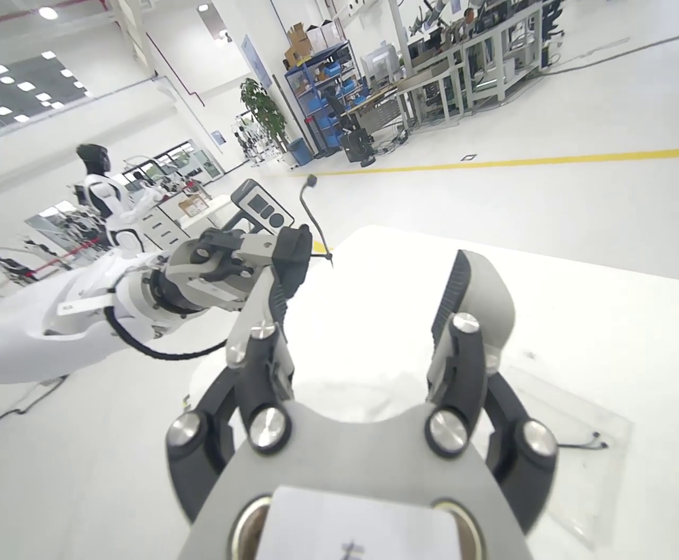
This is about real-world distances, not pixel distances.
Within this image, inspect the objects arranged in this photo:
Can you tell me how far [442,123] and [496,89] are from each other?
72.2 centimetres

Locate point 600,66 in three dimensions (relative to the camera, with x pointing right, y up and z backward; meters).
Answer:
(2.731, 2.223, -2.667)

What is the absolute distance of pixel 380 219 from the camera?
7.256ft

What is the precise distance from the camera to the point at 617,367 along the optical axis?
0.842ft

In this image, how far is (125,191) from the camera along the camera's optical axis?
2.093 m

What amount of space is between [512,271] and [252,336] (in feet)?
1.442

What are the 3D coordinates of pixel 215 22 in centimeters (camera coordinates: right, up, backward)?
(-301.0, 497.6, -489.7)

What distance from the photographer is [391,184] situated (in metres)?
2.698

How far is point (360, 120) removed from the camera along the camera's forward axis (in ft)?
12.129

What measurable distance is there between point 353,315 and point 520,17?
4092mm

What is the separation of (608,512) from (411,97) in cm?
453.1

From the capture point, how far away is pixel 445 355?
7.8cm

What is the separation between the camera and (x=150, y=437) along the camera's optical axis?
1414 mm

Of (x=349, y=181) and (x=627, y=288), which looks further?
(x=349, y=181)

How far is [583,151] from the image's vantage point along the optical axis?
1.698 metres

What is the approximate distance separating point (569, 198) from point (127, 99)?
7475 mm

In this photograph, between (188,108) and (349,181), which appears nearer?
(349,181)

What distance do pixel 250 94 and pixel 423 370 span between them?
19.479 feet

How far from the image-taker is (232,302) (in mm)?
213

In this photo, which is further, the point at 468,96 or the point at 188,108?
the point at 188,108

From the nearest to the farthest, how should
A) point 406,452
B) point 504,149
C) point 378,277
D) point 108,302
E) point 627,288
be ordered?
point 406,452, point 108,302, point 627,288, point 378,277, point 504,149

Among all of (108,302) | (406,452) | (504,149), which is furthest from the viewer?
(504,149)

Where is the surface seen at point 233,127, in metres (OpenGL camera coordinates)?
(-2.992, 3.198, -5.578)
